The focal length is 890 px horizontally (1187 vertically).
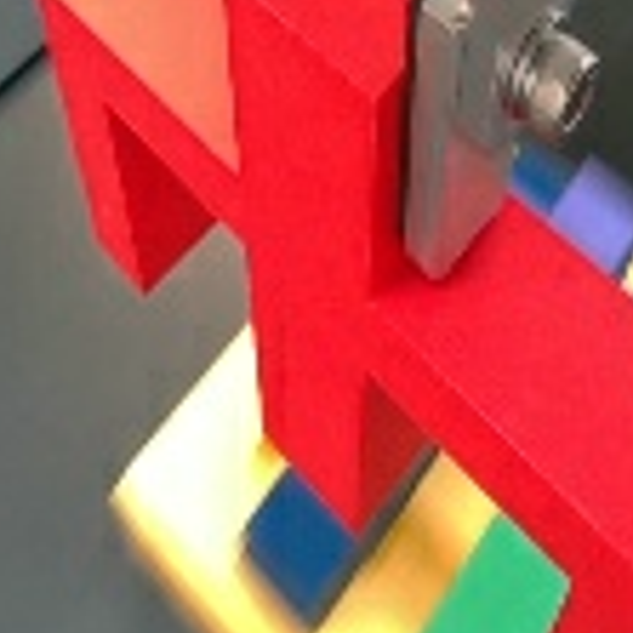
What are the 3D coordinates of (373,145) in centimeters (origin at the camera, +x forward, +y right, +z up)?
(12.3, 0.8, 1.8)

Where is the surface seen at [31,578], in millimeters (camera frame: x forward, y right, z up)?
(423, -136, -94)

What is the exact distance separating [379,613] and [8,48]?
0.360 meters

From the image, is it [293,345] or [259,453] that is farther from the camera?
[259,453]

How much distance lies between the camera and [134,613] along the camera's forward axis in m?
0.417

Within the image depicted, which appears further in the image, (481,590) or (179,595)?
(179,595)

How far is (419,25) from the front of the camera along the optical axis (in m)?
0.114

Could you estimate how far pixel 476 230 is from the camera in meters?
0.141

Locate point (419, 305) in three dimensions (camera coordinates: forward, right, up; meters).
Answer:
(0.142, 0.016, 0.001)

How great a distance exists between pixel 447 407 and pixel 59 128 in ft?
1.474

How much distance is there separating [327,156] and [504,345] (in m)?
0.035

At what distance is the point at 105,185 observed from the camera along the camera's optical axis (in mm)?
209

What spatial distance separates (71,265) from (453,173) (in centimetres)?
40.5

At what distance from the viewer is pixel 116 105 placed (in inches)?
7.13

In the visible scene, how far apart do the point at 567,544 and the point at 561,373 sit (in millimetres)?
19

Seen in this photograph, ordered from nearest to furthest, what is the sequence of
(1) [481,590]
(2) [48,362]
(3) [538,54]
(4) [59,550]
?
(3) [538,54] → (1) [481,590] → (4) [59,550] → (2) [48,362]

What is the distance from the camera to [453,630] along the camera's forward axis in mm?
330

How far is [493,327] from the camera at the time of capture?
140mm

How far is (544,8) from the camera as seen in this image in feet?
0.371

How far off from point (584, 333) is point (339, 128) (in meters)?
0.046

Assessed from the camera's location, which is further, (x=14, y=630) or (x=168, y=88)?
(x=14, y=630)

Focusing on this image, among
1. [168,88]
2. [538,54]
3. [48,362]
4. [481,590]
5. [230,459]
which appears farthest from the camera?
[48,362]

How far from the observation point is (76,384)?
0.468 metres
